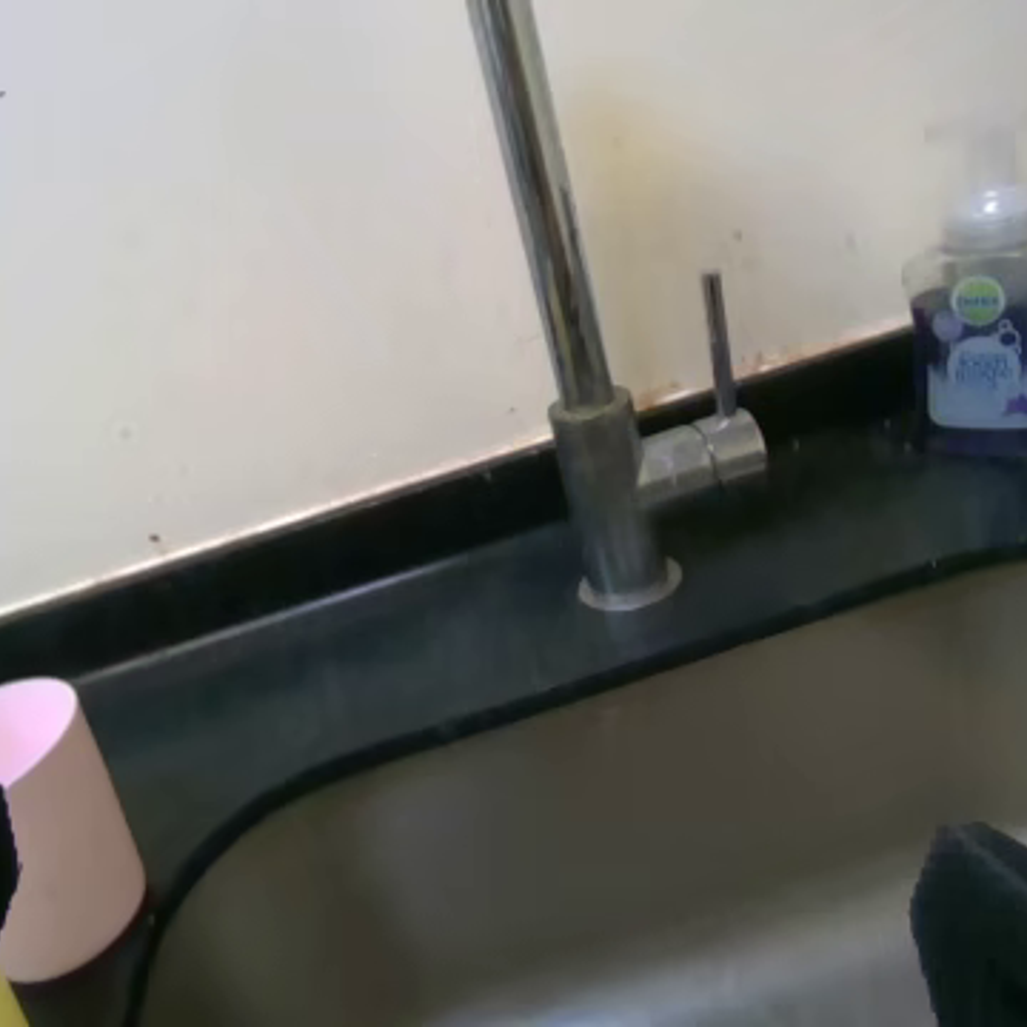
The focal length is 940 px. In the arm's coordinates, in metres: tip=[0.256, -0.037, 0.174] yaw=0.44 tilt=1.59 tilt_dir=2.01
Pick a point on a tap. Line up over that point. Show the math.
Tap: at (532, 201)
Where the gripper would land: below the image
Error right in the image ≈ 0.025 m
Error up in the image ≈ 0.303 m
Image right, in the arm's axes = (cos(yaw), sin(yaw)) = (cos(0.44), sin(0.44)) = (0.905, 0.426)
Image up, in the arm's axes = (-sin(yaw), cos(yaw)) = (-0.426, 0.905)
Move = error right × image right + error up × image up = 0.025 × (0.905, 0.426) + 0.303 × (-0.426, 0.905) = (-0.106, 0.285) m
Goal = tip + move = (0.256, -0.037) + (-0.106, 0.285) = (0.150, 0.248) m
Length of the move = √((-0.106)² + 0.285²) = 0.304 m
Lined up to begin with (within 0.02 m)? 0.304 ≥ 0.02, so no
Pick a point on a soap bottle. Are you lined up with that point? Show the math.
Soap bottle: at (1002, 329)
Where the gripper would land: below the image
Error right in the image ≈ 0.209 m
Error up in the image ≈ 0.338 m
Image right, in the arm's axes = (cos(yaw), sin(yaw)) = (cos(0.44), sin(0.44)) = (0.905, 0.426)
Image up, in the arm's axes = (-sin(yaw), cos(yaw)) = (-0.426, 0.905)
Move = error right × image right + error up × image up = 0.209 × (0.905, 0.426) + 0.338 × (-0.426, 0.905) = (0.045, 0.395) m
Goal = tip + move = (0.256, -0.037) + (0.045, 0.395) = (0.301, 0.358) m
Length of the move = √(0.045² + 0.395²) = 0.398 m
Lined up (within 0.02 m)? 0.398 ≥ 0.02, so no
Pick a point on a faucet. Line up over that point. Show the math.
Faucet: at (540, 286)
Where the gripper would land: below the image
Error right in the image ≈ 0.020 m
Error up in the image ≈ 0.302 m
Image right, in the arm's axes = (cos(yaw), sin(yaw)) = (cos(0.44), sin(0.44)) = (0.905, 0.426)
Image up, in the arm's axes = (-sin(yaw), cos(yaw)) = (-0.426, 0.905)
Move = error right × image right + error up × image up = 0.020 × (0.905, 0.426) + 0.302 × (-0.426, 0.905) = (-0.111, 0.282) m
Goal = tip + move = (0.256, -0.037) + (-0.111, 0.282) = (0.145, 0.245) m
Length of the move = √((-0.111)² + 0.282²) = 0.303 m
Lined up to begin with (within 0.02 m)? 0.303 ≥ 0.02, so no
